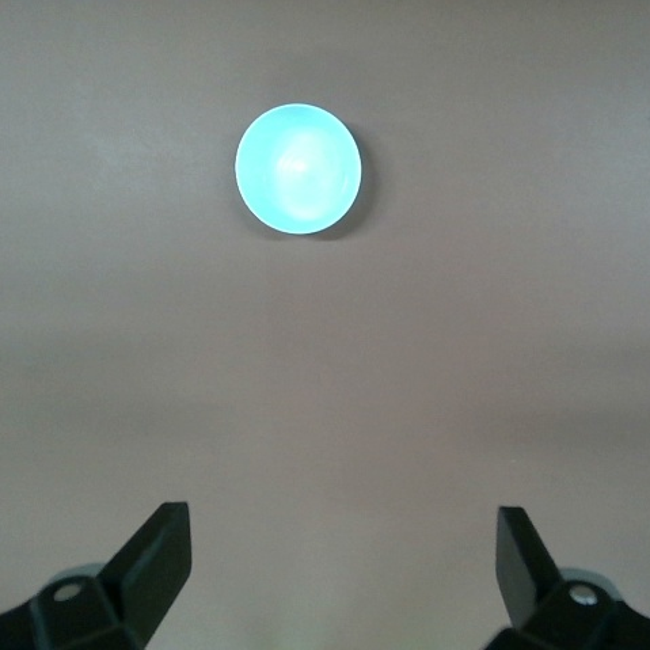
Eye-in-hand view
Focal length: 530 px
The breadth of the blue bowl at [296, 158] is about 12 cm.
